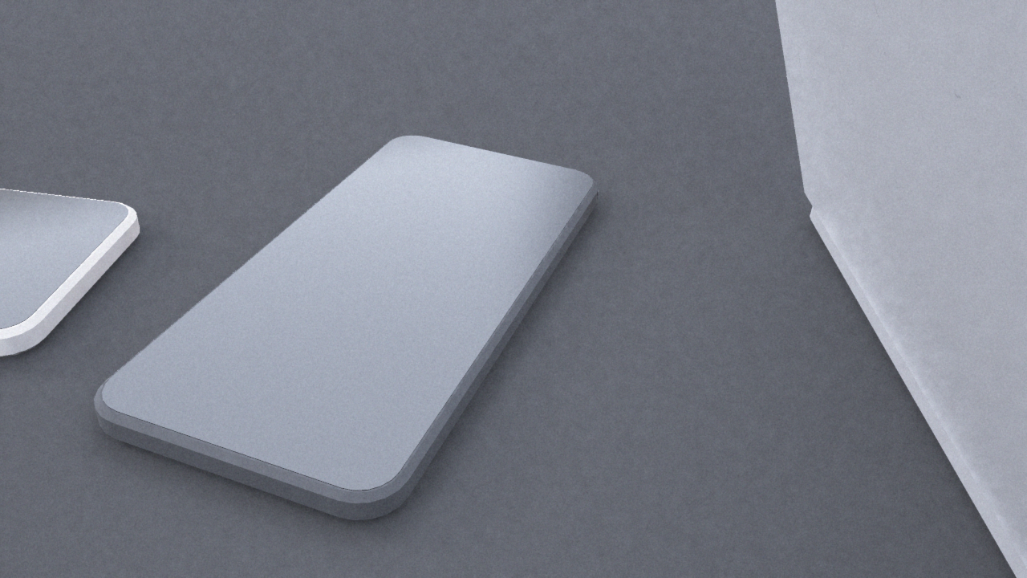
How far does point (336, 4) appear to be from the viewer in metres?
0.46

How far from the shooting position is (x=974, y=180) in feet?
0.49

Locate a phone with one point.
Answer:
(355,328)

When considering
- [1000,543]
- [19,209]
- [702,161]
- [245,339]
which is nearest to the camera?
[1000,543]

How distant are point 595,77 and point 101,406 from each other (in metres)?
0.26

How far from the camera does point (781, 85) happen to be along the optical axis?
40.3cm

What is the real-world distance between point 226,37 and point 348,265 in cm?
21.3

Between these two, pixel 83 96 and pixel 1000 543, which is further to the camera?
pixel 83 96

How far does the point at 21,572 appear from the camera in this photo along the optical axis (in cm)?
17.4

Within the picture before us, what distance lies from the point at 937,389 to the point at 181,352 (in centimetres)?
17.6

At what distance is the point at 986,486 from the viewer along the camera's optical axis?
191mm

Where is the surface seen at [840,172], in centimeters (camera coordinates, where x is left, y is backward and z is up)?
(-8.8, -24.5, 3.1)

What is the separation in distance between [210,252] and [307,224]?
30mm

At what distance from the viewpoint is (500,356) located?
23.6 centimetres

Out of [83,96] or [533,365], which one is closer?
[533,365]

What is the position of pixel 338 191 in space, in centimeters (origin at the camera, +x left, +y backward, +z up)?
(5.5, -28.6, 3.1)

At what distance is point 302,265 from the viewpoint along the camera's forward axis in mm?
251

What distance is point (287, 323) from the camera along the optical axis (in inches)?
9.03
